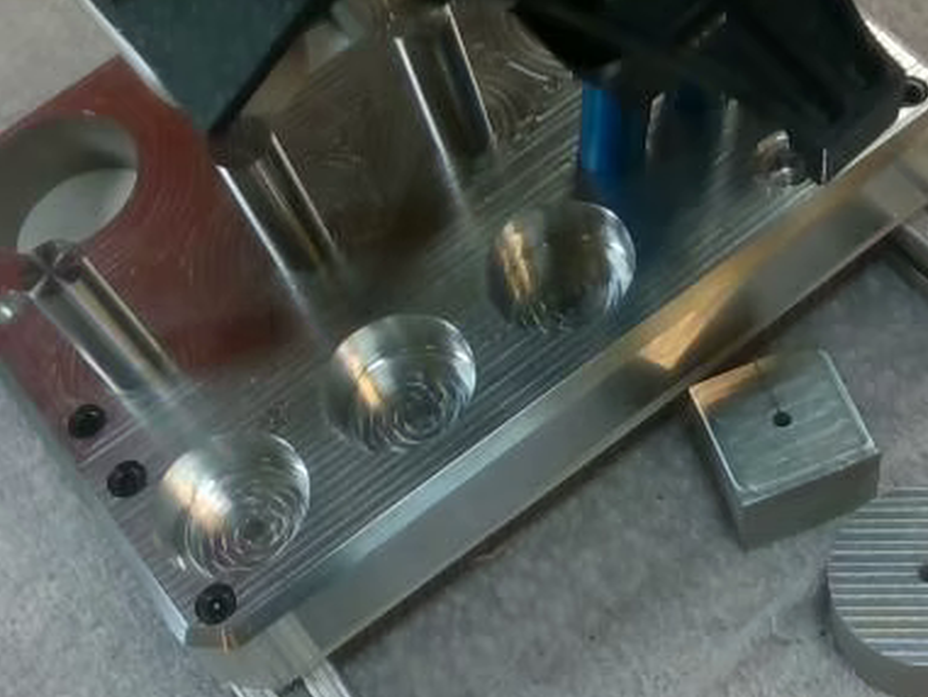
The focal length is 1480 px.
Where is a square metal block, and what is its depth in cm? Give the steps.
Location: (780, 427)
Edge pixels: (756, 360), (819, 521)
Span in pixels = sqrt((819 - 756)**2 + (521 - 360)**2) = 173 px
Physical span ~ 4.7 cm
Distance = focal length * physical span / span in pixels = 1480 * 4.7 / 173 = 40.2 cm
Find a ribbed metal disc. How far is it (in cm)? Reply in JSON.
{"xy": [926, 569], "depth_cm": 37.2}
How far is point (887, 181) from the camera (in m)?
0.402
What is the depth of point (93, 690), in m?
0.424
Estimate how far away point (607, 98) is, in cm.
37.8
